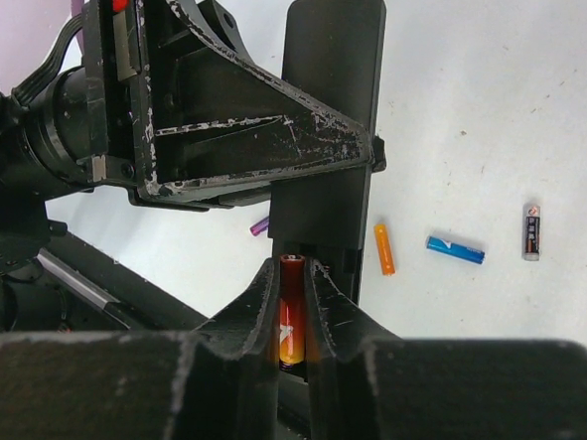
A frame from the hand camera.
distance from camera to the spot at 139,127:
14.7 cm
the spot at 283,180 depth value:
14.3 cm
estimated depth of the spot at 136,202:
15.8 cm
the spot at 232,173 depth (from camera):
14.7 cm
